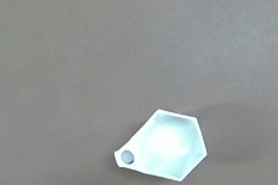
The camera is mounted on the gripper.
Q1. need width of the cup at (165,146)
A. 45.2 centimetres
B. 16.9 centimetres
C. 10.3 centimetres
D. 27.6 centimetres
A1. C

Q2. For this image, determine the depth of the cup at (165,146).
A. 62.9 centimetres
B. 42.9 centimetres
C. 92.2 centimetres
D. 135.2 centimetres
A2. A

